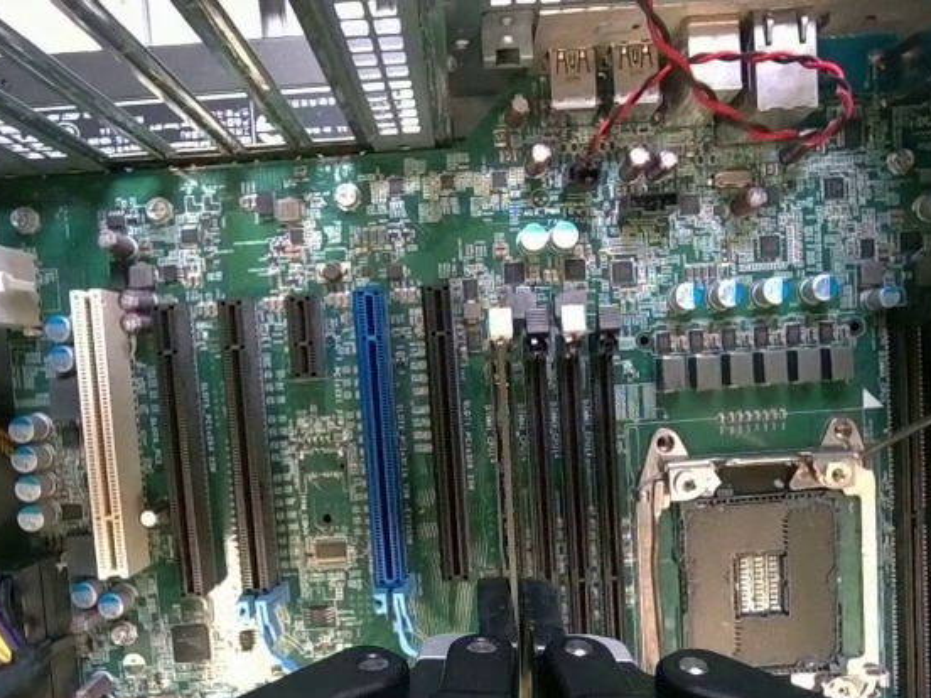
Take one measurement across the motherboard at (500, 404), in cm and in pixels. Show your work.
Physical span ≈ 27.1 cm
Edge pixels: (30, 419), (889, 392)
Apparent span = sqrt((889 - 30)^2 + (419 - 392)^2) = 859 px
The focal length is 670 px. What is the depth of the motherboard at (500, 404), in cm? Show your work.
Distance from the camera = focal length * physical span / apparent span = 670 * 27.1 / 859 = 21.1 cm
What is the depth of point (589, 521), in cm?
20.9
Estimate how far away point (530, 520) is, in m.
0.210
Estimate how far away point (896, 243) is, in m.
0.207
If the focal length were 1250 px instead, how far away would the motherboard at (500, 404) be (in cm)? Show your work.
Distance from the camera = focal length * physical span / apparent span = 1250 * 27.1 / 859 = 39.4 cm
